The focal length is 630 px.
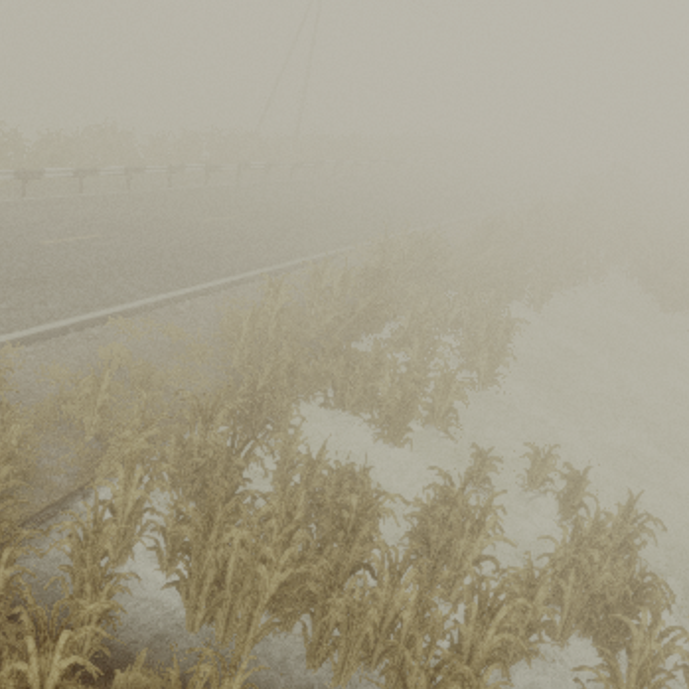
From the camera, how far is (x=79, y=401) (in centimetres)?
968

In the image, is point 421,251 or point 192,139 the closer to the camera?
point 421,251

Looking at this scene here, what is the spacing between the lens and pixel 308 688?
745 cm

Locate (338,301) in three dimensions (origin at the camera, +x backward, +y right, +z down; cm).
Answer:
(-1513, -14, -110)

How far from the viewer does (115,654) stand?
7.22 metres

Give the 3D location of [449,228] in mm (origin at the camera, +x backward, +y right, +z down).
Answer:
(-28956, 4873, -5516)

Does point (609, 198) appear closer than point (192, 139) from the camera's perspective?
No

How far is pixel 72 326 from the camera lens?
12.7 metres

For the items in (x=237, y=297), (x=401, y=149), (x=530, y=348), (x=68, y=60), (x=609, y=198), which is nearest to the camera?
(x=237, y=297)

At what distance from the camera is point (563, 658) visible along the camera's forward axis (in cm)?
881

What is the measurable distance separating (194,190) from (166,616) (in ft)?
62.0

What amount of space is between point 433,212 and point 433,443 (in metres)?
19.4

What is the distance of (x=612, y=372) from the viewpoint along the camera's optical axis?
19.6 metres

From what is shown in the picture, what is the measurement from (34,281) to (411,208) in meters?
19.7

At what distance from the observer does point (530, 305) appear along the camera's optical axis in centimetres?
2156

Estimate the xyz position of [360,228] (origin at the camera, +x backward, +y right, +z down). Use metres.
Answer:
(-24.45, 0.63, -4.65)

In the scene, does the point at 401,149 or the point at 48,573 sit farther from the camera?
the point at 401,149

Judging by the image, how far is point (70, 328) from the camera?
41.4 feet

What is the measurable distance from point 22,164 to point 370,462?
1563 centimetres

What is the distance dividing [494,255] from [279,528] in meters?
17.5

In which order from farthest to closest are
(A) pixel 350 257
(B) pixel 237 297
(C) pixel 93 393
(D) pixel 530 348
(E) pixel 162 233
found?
(A) pixel 350 257, (D) pixel 530 348, (E) pixel 162 233, (B) pixel 237 297, (C) pixel 93 393
